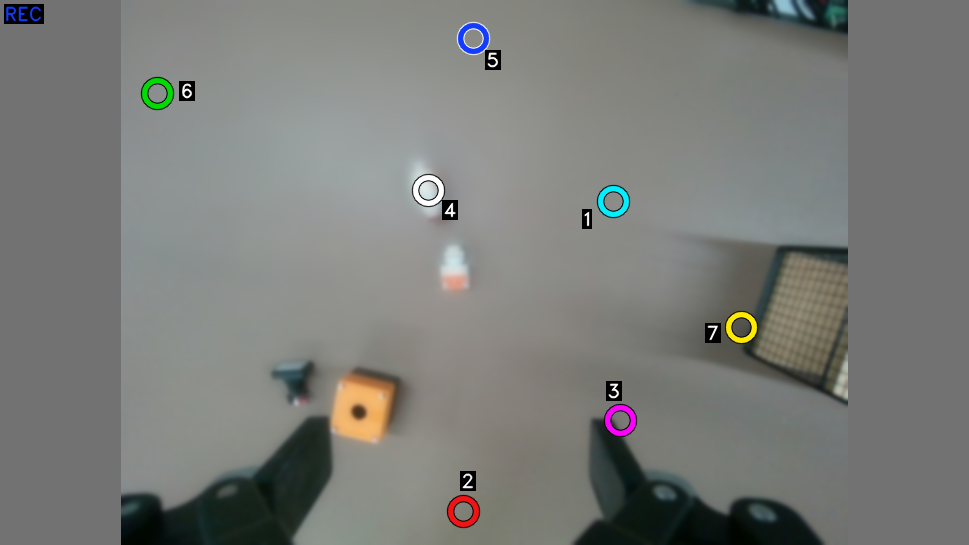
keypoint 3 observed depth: 64.0 centimeters.
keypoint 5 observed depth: 60.2 centimeters.
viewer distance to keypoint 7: 61.6 centimeters.
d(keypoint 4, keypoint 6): 43.0 centimeters.
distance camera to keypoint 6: 63.7 centimeters.
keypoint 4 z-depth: 59.5 centimeters.
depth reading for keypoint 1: 61.2 centimeters.
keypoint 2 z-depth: 67.0 centimeters.
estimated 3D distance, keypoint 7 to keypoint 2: 49.2 centimeters.
